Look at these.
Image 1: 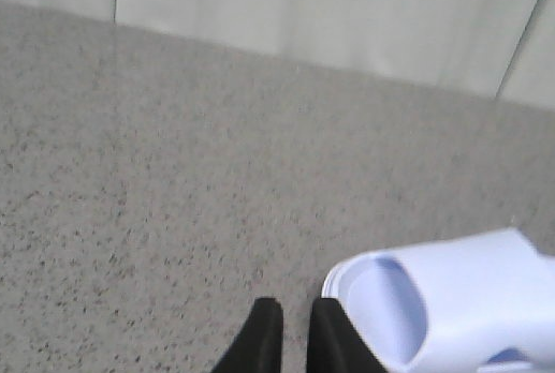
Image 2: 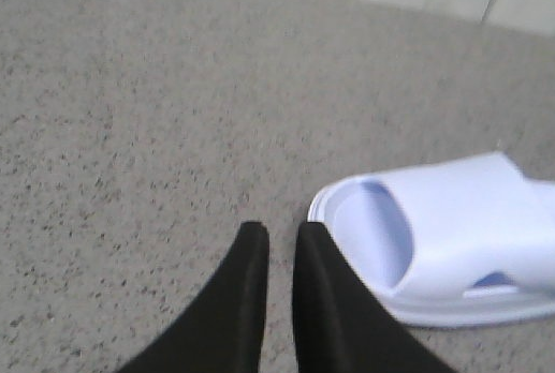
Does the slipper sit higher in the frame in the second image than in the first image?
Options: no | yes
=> yes
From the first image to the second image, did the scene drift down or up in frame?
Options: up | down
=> up
